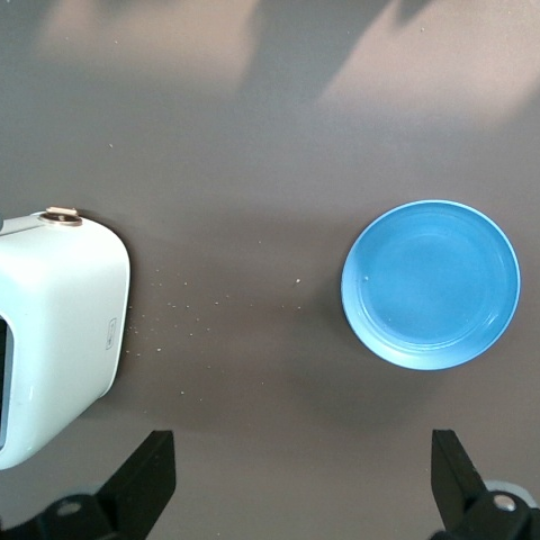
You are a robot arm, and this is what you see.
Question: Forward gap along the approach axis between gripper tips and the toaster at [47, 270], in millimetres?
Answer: About 216mm.

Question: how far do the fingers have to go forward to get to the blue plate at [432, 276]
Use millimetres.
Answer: 344mm in the pointing direction.

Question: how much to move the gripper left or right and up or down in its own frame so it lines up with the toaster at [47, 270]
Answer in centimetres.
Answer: Move the gripper 23.7cm left and 4.7cm up.

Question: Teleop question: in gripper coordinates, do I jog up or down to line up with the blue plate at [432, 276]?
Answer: It's up.

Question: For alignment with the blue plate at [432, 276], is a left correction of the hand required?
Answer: No

